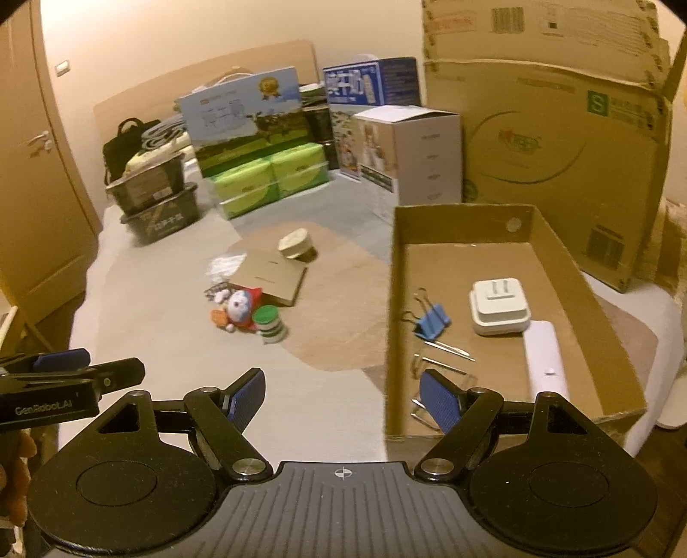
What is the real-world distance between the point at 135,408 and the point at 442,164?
1.648 ft

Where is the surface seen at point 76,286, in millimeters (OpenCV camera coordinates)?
(-1618, -69, 1454)

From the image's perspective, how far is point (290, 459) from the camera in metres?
0.249

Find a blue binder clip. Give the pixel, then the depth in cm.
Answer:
(431,322), 32.3 cm

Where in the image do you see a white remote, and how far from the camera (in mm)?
(547, 360), 262 mm

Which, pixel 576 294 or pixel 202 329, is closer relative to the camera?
pixel 576 294

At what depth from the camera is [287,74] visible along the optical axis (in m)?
0.586

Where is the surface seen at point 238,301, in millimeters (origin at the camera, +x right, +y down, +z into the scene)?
(-121, 5, 361)

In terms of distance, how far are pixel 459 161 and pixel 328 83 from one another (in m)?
0.365

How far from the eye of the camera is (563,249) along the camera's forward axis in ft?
1.014

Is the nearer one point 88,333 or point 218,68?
point 88,333

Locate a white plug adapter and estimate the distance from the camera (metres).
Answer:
(499, 306), 0.303 metres

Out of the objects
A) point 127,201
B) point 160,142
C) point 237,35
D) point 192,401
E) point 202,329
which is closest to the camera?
point 192,401

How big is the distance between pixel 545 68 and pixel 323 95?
136.9cm

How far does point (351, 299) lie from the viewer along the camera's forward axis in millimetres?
396

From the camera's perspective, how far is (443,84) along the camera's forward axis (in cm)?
42.1

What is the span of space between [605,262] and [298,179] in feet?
2.023

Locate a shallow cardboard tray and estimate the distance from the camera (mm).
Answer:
[558, 253], 325 mm

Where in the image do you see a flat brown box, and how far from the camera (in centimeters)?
(270, 276), 41.9 centimeters

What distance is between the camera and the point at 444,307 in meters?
0.358

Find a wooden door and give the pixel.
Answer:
(38, 171)

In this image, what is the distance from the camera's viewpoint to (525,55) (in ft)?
0.900

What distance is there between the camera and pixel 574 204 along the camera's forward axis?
33.2 centimetres
